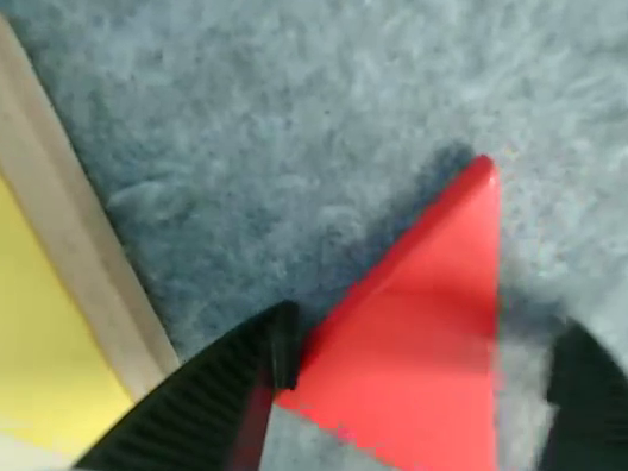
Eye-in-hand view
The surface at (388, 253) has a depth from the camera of 0.11 m.
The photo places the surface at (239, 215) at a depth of 0.11 m.
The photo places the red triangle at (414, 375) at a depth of 0.12 m.
